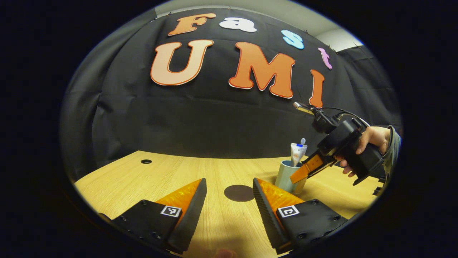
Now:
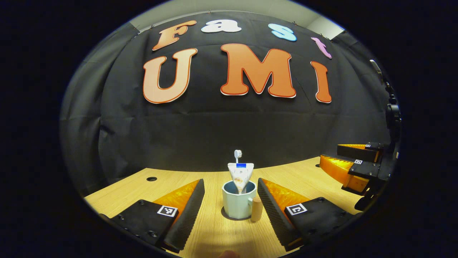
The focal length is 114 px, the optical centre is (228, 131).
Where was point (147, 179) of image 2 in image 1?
[141, 161]
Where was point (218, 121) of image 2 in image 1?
[221, 110]
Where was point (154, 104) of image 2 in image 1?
[160, 86]
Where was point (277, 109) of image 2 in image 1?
[274, 106]
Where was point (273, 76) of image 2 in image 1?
[276, 77]
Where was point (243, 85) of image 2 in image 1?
[249, 80]
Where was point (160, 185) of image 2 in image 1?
[156, 169]
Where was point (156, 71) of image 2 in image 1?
[168, 55]
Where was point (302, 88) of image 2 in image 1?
[298, 92]
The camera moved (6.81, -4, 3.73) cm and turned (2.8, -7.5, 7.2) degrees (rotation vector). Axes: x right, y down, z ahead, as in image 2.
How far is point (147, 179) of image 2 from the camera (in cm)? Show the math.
Match in image 1: (141, 161)
Lens distortion: too large to triangulate
Depth by eye ≈ 42.4 cm
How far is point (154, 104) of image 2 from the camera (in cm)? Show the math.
Match in image 1: (160, 86)
Lens distortion: too large to triangulate
Depth by eye ≈ 48.3 cm
